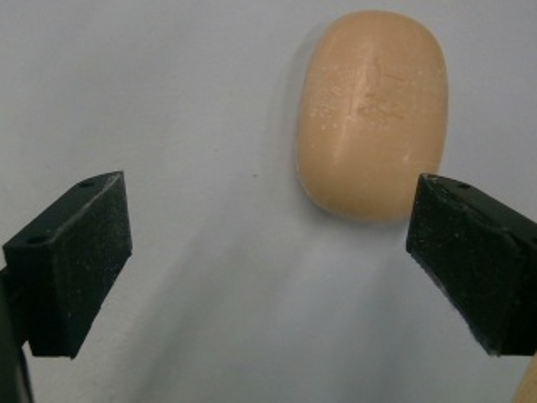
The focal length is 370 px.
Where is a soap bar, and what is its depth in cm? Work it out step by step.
Position in the image: (373, 96)
Opposite edges: (301, 109), (445, 122)
Apparent span = √((445 - 301)² + (122 - 109)²) = 145 px
Real span ≈ 5.4 cm
Depth = focal length · real span / apparent span = 370 · 5.4 / 145 = 13.8 cm
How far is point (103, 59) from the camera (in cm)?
17.0
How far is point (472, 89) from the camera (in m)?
0.17
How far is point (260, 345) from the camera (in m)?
0.14
